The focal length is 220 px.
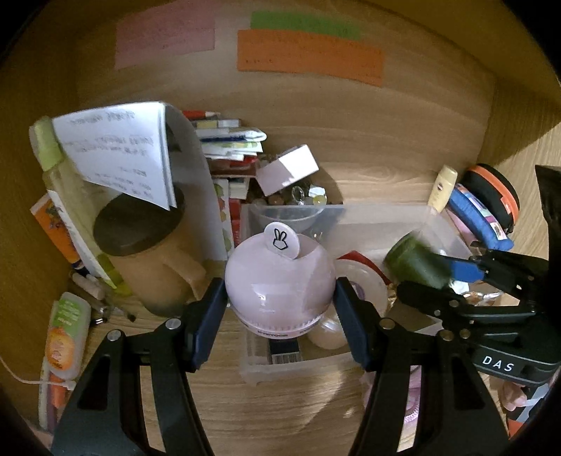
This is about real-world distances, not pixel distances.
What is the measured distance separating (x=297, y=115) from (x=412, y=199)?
0.960 feet

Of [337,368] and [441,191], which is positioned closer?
[337,368]

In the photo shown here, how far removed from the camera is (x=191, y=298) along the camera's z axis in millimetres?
186

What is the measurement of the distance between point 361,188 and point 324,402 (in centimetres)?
32.6

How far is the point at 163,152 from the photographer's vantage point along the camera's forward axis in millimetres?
99

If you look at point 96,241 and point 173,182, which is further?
point 173,182

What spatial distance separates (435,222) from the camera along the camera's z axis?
23.6 centimetres

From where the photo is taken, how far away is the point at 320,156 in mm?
311

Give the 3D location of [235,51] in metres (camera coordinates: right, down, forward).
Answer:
(-0.056, -0.219, 0.199)

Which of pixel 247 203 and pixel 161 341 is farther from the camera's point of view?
pixel 247 203

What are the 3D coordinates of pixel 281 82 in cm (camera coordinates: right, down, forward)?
(0.1, -18.7, 23.6)

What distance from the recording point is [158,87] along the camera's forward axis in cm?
20.8

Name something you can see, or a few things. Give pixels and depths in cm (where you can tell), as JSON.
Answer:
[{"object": "round pale pink gadget", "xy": [278, 280], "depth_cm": 9.4}, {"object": "tan mug", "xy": [150, 245], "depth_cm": 13.1}, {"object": "clear plastic bin", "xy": [438, 224]}]

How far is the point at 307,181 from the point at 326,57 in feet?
0.588

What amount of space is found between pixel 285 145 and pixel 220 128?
11.3 centimetres

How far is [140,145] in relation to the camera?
97 millimetres

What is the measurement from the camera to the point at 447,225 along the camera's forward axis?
0.213 metres

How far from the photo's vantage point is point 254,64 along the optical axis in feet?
0.705
